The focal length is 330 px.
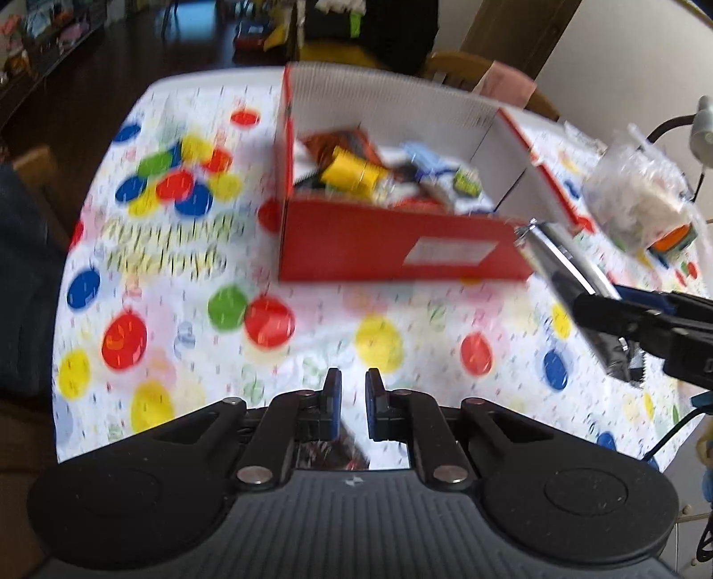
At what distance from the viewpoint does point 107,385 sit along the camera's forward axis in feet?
0.678

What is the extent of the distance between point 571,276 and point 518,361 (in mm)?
172

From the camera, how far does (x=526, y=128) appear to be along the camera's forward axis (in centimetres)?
57.5

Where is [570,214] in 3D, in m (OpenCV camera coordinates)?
(0.221, -0.083, 0.279)

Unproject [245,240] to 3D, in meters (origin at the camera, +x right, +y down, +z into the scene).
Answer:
(-0.100, -0.052, 0.297)

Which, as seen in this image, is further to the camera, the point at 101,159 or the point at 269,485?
the point at 101,159

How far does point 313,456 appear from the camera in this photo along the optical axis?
0.223 m

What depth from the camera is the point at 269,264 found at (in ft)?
0.954

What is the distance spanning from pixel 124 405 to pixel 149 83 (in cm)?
233.0

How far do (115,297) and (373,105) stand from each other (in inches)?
13.55

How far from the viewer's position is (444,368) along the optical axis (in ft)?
0.931

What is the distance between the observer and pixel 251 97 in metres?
0.414

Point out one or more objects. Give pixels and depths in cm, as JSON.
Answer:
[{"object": "tablecloth", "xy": [312, 330], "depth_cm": 27.2}]

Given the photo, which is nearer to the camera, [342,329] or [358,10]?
[342,329]

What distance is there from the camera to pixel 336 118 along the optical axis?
35.8 cm

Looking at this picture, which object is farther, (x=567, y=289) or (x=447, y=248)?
(x=447, y=248)

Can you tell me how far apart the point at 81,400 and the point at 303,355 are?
196mm

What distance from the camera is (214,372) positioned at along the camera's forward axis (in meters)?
0.237
